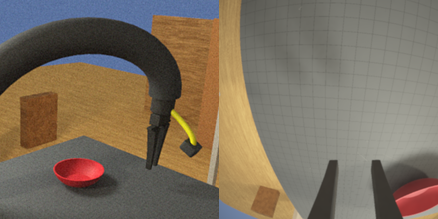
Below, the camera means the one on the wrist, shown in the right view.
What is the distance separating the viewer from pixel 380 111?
13.4 centimetres

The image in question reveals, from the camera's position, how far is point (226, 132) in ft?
4.259

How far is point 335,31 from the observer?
10.5 centimetres

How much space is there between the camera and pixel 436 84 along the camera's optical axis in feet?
0.360

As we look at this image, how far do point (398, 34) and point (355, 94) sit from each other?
0.221ft

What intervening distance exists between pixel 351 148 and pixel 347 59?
102 mm

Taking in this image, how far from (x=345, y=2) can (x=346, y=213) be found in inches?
15.00

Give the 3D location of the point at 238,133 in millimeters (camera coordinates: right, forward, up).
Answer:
(-947, 1261, -238)

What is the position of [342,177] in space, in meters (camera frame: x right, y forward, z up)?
(0.018, 0.197, -0.103)

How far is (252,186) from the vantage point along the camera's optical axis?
187.0 centimetres

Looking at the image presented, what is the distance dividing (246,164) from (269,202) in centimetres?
58.5

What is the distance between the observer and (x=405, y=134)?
0.143 meters

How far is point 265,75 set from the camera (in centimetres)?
13.4

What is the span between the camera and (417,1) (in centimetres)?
7.8

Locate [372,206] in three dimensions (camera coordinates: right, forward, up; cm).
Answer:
(8.5, 24.7, -21.2)

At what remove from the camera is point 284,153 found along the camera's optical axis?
0.186 meters
